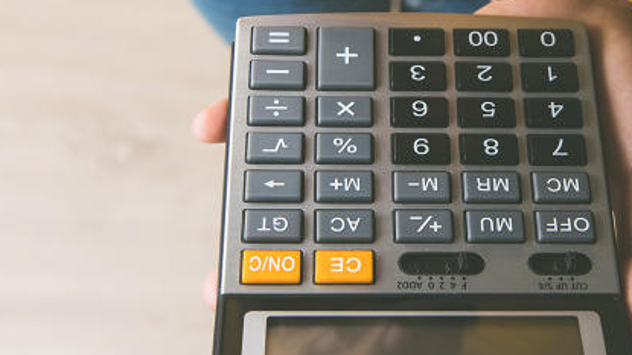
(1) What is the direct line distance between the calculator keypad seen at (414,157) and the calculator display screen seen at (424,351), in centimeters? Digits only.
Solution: 7.6
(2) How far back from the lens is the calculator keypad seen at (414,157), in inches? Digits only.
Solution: 20.9
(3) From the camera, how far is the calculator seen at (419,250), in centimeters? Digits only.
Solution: 51.3
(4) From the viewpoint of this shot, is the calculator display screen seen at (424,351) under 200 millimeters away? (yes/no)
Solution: no
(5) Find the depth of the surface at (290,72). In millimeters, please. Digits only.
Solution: 547
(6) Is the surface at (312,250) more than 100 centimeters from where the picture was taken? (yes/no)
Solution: no
